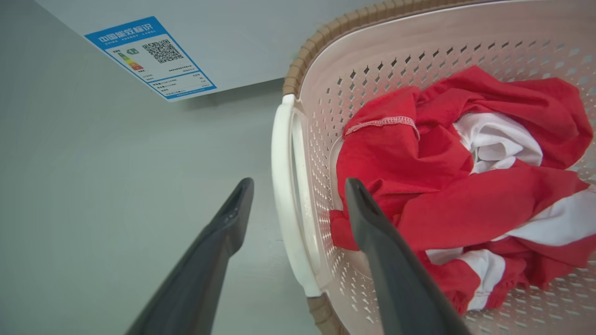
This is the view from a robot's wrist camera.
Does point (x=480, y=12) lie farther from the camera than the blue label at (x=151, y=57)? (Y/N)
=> N
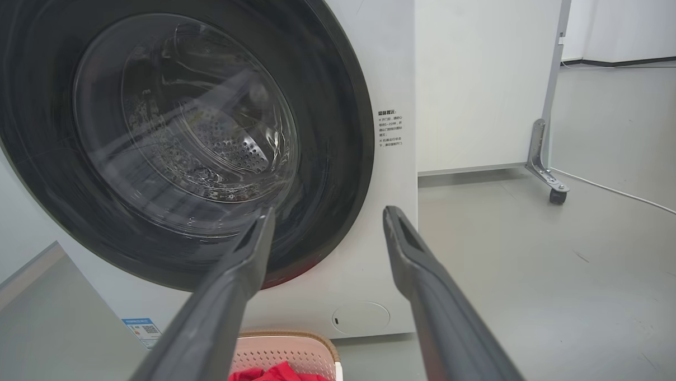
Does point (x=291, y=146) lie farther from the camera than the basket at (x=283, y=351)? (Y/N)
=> N
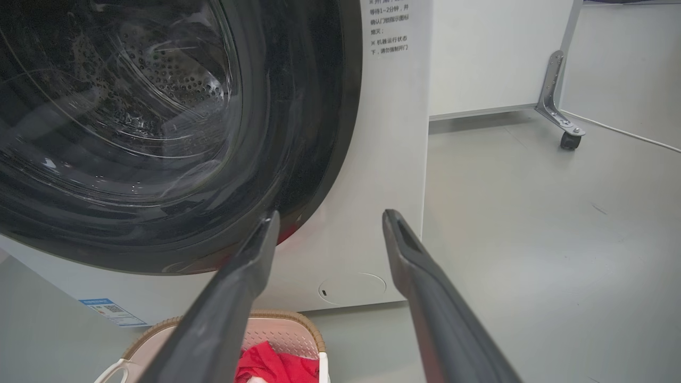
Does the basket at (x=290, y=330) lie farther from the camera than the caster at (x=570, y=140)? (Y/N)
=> N
